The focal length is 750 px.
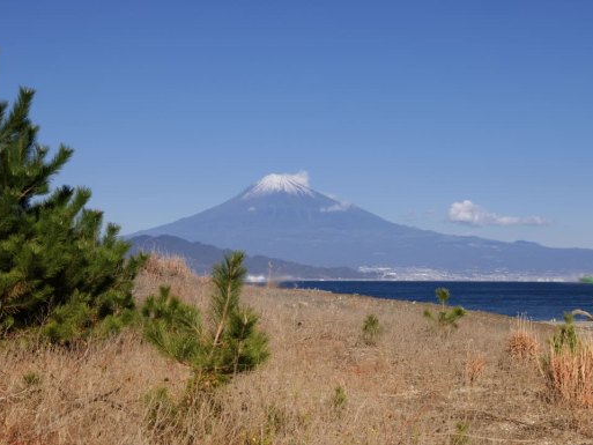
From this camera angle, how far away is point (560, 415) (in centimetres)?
841

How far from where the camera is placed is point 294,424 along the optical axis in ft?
21.7

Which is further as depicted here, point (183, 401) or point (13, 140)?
point (13, 140)

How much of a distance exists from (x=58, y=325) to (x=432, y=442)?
491cm

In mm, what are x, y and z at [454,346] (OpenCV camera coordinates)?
(3001, 2344, 14183)

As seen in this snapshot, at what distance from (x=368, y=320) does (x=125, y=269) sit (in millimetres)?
6001

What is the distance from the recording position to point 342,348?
14.1 meters

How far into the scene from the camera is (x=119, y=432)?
5469 mm

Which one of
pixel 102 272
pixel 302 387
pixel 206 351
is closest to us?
pixel 206 351

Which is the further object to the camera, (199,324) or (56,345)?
(56,345)

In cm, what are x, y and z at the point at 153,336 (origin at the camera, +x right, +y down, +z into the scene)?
(-114, 91, 603)

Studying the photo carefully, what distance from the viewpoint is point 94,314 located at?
10.0 m

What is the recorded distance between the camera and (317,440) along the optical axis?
607 cm

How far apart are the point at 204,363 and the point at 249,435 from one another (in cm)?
77

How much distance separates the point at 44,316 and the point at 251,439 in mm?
4621

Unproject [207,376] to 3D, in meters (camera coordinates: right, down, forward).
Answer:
(-0.71, 1.22, 6.00)

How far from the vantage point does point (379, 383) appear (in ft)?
34.6

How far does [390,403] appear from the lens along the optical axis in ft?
29.8

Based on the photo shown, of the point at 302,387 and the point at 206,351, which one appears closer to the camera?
the point at 206,351

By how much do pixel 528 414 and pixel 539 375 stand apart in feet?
4.87

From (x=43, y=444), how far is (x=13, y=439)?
23 centimetres

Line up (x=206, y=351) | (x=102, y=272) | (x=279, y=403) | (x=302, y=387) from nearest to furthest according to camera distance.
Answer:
(x=206, y=351), (x=279, y=403), (x=302, y=387), (x=102, y=272)

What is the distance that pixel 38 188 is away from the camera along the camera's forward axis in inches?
397
